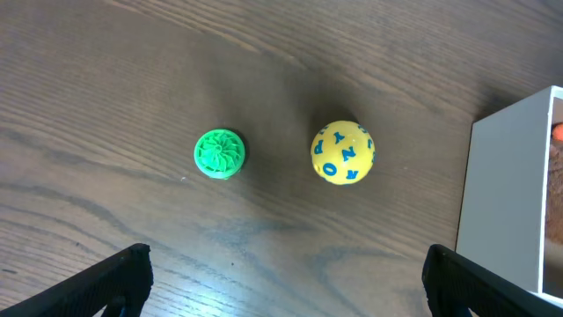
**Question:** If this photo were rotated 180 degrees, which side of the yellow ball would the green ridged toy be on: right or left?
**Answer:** Right.

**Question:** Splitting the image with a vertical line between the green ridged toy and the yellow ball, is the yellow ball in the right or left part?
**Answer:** Right.

